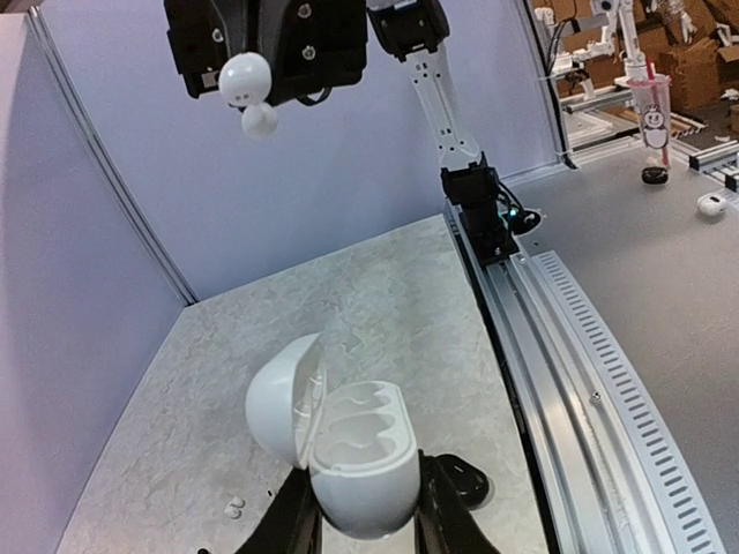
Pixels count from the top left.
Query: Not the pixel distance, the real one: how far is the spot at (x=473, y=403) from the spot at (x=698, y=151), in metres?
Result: 0.742
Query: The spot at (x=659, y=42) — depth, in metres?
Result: 2.638
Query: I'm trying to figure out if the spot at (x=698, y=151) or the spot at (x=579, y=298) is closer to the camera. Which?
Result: spot at (x=579, y=298)
